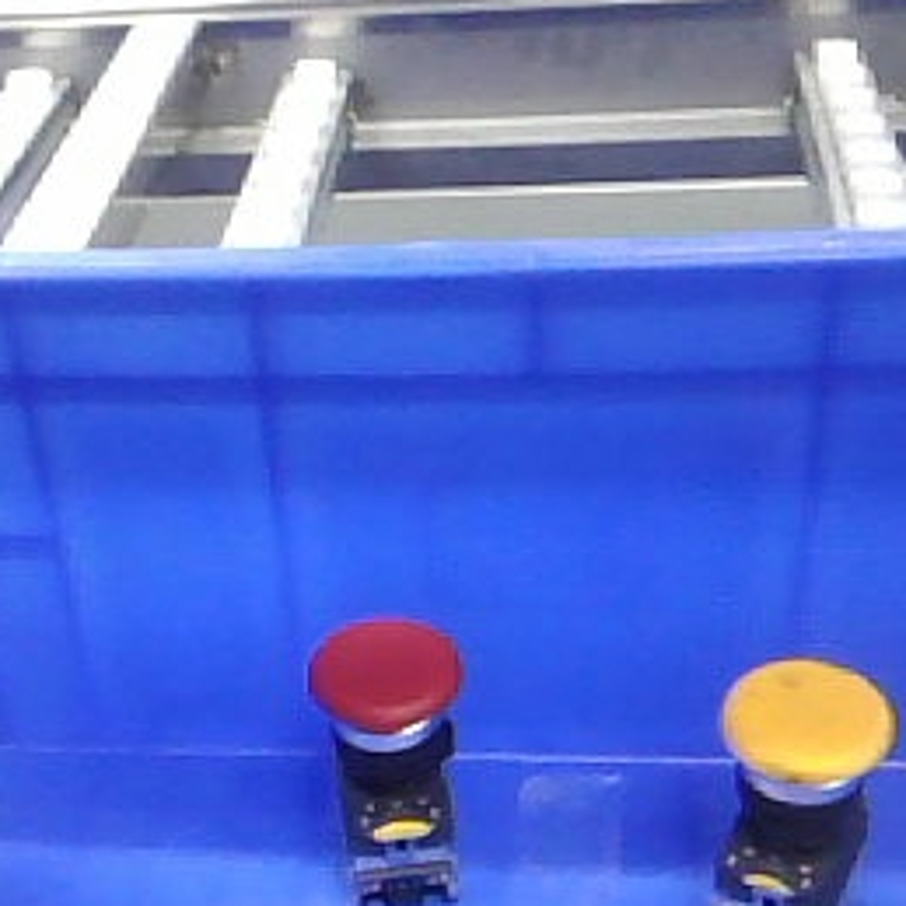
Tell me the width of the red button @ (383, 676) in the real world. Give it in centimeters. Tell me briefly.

3.9 centimeters wide.

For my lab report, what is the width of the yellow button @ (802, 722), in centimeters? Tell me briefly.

3.9 centimeters wide.

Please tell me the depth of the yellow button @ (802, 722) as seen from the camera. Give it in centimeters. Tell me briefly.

Somewhere near 40.0 centimeters.

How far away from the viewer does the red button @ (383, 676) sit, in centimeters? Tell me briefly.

Approximately 42.9 centimeters.

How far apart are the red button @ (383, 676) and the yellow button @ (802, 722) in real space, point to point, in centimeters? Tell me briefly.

I get 10.1 centimeters.

